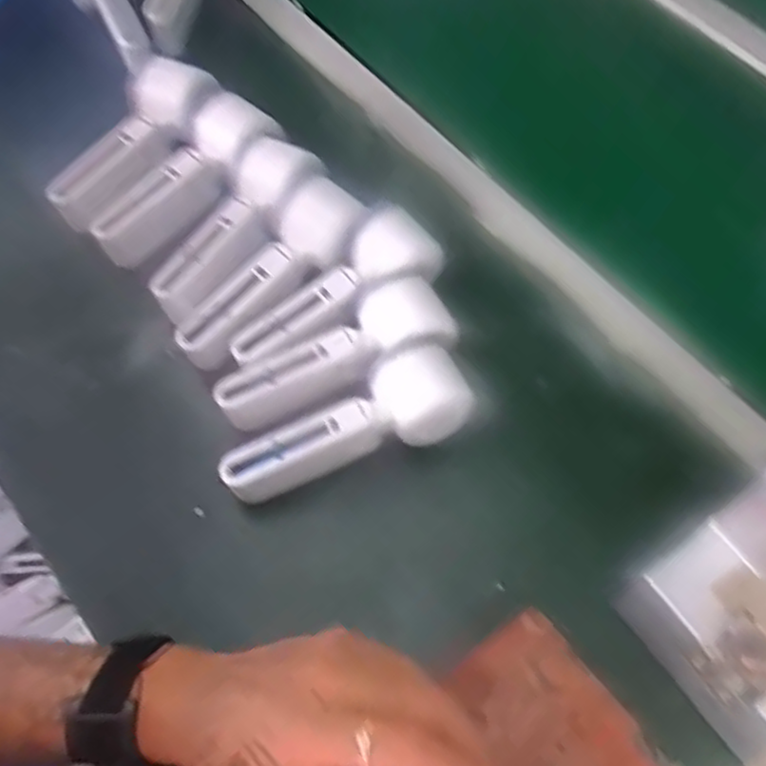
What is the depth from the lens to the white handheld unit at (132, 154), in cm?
55.8
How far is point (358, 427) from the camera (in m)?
0.443
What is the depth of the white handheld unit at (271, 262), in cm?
50.4
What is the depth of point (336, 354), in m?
0.469
